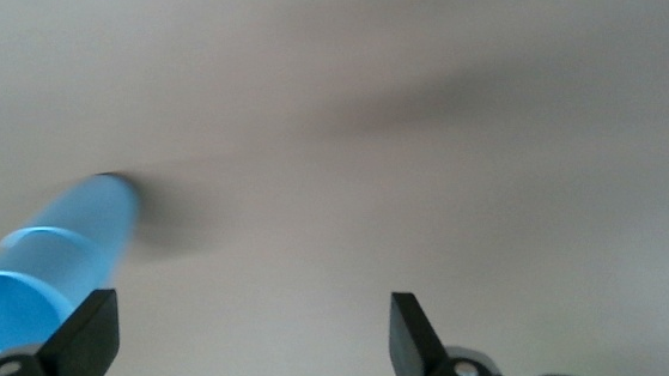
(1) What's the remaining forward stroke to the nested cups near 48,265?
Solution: Roughly 123 mm.
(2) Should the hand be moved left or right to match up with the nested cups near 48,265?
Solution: Left.
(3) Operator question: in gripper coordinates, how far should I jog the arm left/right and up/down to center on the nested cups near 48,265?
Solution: 139 mm to the left, 36 mm down.
